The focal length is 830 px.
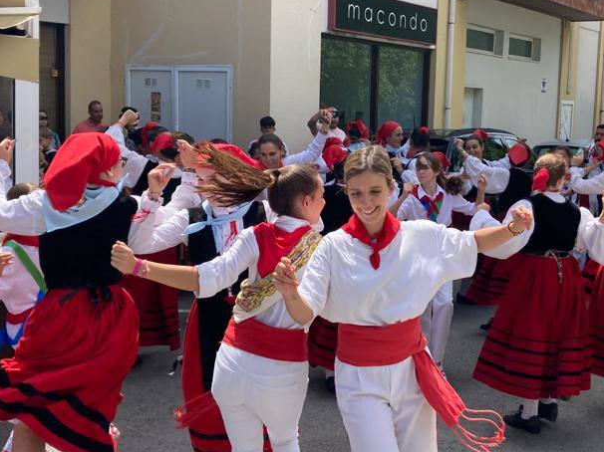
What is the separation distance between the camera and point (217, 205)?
12.8 ft

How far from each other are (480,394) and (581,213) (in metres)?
1.64

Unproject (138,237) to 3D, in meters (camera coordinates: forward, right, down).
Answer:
(3.70, -0.71, 0.05)

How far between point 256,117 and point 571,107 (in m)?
12.3

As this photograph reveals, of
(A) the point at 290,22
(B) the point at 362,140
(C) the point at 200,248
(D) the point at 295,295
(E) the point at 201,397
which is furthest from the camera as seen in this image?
(A) the point at 290,22

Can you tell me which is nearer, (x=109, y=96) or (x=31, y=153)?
(x=31, y=153)

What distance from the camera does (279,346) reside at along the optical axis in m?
3.34

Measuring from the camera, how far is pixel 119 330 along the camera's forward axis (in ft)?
12.3

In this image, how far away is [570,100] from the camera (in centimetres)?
2098

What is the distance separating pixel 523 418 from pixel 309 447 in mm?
1401

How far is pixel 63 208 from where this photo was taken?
357 cm

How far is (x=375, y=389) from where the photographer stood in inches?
124

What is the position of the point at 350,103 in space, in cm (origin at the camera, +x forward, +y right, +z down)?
(1372, 80, -204)

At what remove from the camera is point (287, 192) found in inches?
134

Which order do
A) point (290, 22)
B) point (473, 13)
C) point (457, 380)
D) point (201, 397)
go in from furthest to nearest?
point (473, 13), point (290, 22), point (457, 380), point (201, 397)

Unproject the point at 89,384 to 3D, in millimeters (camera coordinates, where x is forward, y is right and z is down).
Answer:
(3647, -899, 674)

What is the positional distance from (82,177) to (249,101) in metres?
8.34

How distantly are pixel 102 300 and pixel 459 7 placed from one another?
13.1 metres

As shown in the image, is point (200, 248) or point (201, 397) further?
point (200, 248)

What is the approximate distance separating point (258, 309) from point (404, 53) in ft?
39.6

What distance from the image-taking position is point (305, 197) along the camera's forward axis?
11.2ft

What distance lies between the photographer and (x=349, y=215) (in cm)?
656

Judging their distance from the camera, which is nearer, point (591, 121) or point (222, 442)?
point (222, 442)
